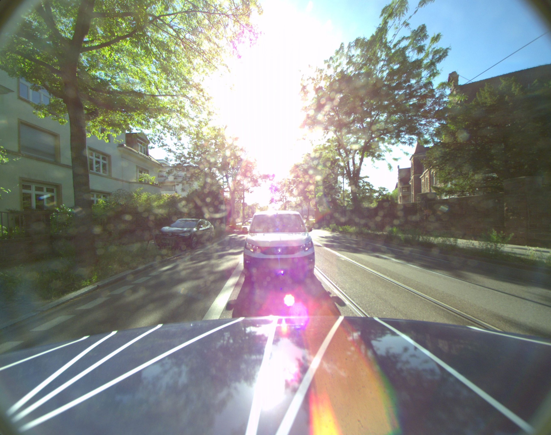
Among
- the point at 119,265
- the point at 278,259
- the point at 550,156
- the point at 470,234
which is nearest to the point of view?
the point at 278,259

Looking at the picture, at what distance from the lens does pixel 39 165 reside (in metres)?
11.3

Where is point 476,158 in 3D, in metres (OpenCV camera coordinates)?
(12.73, -3.88, 12.31)

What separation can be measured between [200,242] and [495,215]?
47.7 feet

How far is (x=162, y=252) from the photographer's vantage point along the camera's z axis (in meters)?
8.15

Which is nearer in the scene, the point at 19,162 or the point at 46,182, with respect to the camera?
the point at 19,162

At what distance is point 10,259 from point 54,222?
1859 mm

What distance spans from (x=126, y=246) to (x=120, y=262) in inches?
238

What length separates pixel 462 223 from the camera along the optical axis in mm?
10307

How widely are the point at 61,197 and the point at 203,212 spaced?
1488 cm

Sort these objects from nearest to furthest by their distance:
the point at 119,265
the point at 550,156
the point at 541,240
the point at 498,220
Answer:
1. the point at 119,265
2. the point at 541,240
3. the point at 498,220
4. the point at 550,156

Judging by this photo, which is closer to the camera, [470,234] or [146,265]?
[146,265]

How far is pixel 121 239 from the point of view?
426 inches

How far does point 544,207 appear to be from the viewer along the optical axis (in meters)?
7.23

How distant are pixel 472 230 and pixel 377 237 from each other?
4.50m

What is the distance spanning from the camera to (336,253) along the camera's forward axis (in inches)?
342

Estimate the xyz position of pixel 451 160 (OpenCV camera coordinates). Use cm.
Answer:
(1311, -441, 1449)

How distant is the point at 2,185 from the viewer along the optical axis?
9.70 meters

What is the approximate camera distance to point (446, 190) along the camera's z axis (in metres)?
16.4

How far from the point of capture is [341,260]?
24.2 ft

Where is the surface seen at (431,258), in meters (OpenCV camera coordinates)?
(6.02, 1.51, 7.53)

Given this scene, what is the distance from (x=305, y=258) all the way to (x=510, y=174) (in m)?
17.0

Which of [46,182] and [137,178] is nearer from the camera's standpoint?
[46,182]
